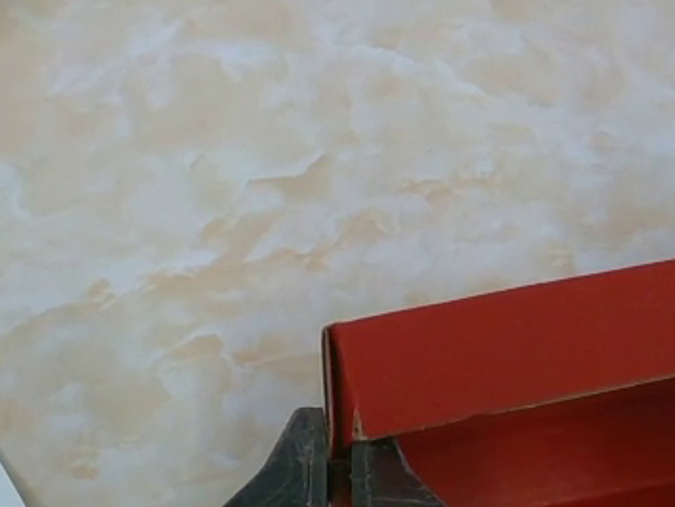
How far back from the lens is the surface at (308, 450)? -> Approximately 11.5 centimetres
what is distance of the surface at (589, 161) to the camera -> Approximately 24.5 centimetres
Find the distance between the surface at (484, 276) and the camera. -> Approximately 22.3 centimetres
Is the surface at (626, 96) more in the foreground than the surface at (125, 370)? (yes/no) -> No
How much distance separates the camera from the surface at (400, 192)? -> Approximately 23.7 centimetres
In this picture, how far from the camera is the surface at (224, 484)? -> Approximately 19.2 centimetres
